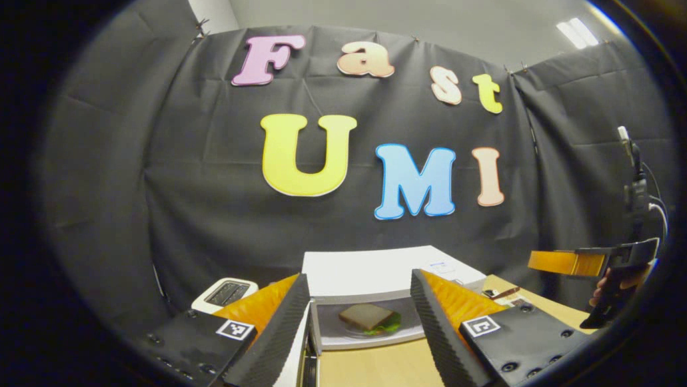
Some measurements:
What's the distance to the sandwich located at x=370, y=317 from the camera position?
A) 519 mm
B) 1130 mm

A

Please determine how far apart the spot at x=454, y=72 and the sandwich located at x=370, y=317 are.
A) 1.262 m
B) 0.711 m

A

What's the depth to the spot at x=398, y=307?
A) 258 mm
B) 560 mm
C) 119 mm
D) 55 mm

B

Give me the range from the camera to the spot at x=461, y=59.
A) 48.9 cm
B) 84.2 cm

B

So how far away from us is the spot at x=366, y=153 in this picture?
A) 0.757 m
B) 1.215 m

A

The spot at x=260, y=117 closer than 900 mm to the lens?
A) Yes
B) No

A

